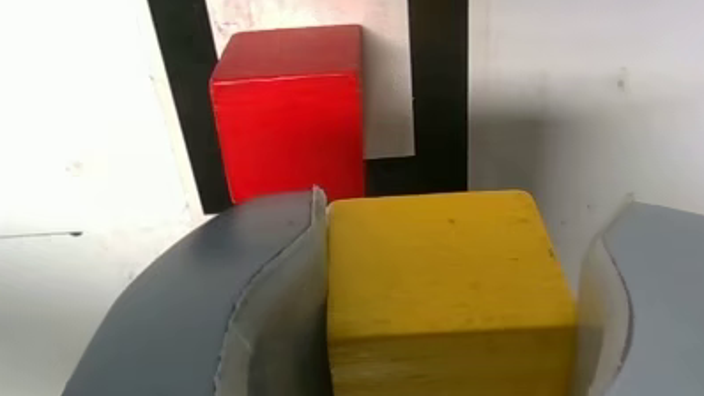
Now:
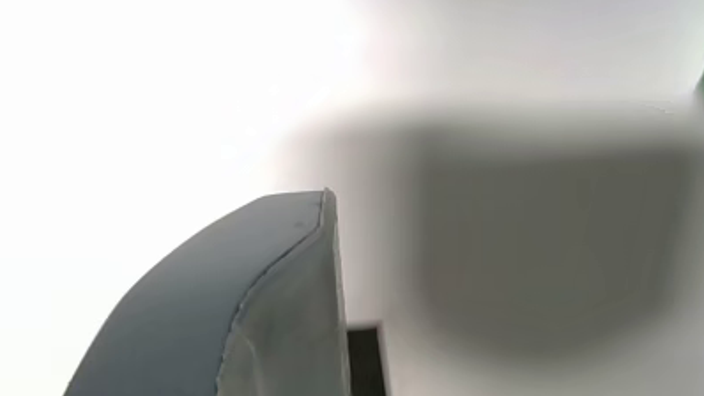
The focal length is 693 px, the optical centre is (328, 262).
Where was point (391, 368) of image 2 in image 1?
out of view
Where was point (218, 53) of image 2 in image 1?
out of view
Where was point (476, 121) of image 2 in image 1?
out of view
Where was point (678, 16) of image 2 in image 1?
out of view
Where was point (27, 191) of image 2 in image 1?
out of view
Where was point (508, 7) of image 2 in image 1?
out of view
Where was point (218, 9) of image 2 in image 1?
out of view
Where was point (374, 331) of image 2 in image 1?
out of view
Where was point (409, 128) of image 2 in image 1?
out of view
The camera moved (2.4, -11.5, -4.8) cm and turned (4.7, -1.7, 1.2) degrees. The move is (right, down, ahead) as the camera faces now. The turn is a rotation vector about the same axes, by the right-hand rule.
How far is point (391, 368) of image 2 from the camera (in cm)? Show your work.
Same point in image 1: out of view, so can't triangulate
Estimated depth: about 25.0 cm
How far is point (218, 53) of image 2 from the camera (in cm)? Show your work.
Same point in image 1: out of view, so can't triangulate
Estimated depth: about 19.1 cm
